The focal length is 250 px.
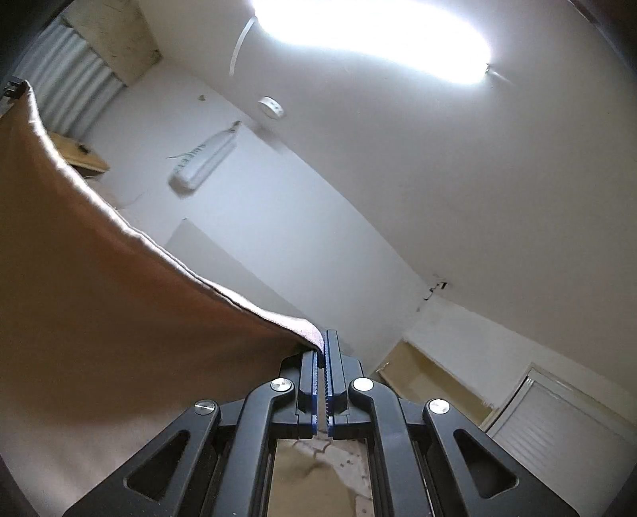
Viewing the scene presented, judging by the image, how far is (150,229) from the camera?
3.186 ft

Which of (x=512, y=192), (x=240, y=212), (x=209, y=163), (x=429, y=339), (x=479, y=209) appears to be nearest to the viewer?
(x=512, y=192)

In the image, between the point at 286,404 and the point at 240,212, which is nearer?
the point at 286,404

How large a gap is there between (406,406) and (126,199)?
1368 millimetres

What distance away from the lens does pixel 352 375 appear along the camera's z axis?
0.085m

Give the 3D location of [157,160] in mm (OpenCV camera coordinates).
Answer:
(-807, -550, 912)

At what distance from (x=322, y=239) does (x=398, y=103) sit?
872mm

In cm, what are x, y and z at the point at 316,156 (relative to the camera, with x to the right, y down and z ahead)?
(-2.0, -46.9, 90.6)

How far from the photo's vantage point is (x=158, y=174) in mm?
929

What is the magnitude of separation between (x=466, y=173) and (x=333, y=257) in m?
0.883

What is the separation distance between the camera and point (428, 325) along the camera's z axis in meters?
1.346

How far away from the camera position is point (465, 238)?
2.075 feet

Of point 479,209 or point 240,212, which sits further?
point 240,212

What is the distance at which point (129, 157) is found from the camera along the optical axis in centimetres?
85.4

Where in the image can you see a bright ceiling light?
[370, 35]

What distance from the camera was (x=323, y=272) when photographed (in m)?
1.259

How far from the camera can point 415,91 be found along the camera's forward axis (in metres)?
0.322

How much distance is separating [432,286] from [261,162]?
114.7cm
